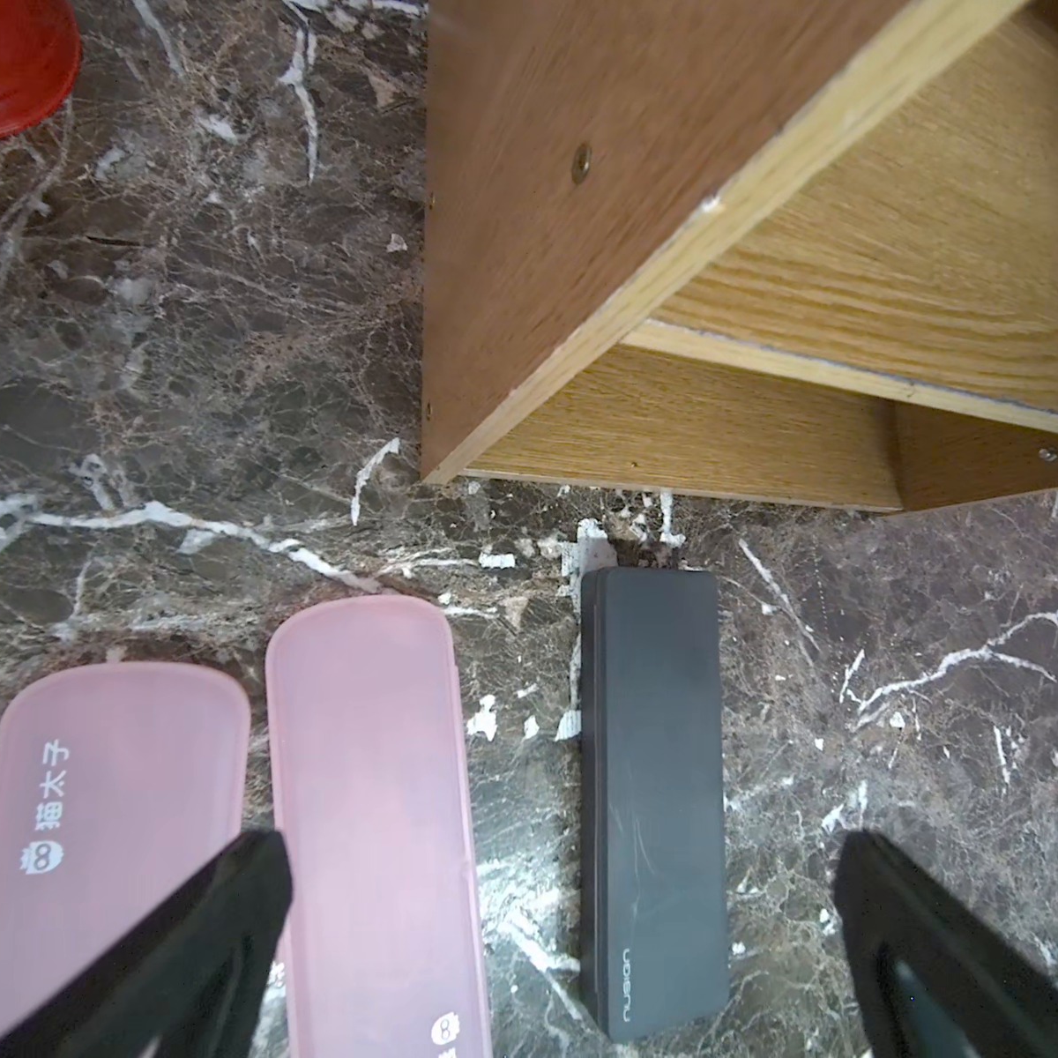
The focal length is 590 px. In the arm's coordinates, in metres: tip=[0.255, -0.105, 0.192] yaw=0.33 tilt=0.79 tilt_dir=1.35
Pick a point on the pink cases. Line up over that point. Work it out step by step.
Pink cases: at (373, 778)
Where the gripper would land: (374, 732)
Gap right in the picture: about 0.001 m
Gap up in the picture: about -0.016 m
Picture right, in the arm's axes = (cos(yaw), sin(yaw)) = (cos(0.33), sin(0.33)) = (0.946, 0.324)
Picture up, in the arm's axes = (-sin(yaw), cos(yaw)) = (-0.324, 0.946)
Move = gap right * picture right + gap up * picture up = 0.001 * (0.946, 0.324) + (-0.016) * (-0.324, 0.946) = (0.006, -0.015) m
Goal = tip + move = (0.255, -0.105) + (0.006, -0.015) = (0.261, -0.120) m
Length of the move = sqrt(0.006^2 + (-0.015)^2) = 0.016 m
Lined up already (within 0.02 m)? 0.016 < 0.02, so yes
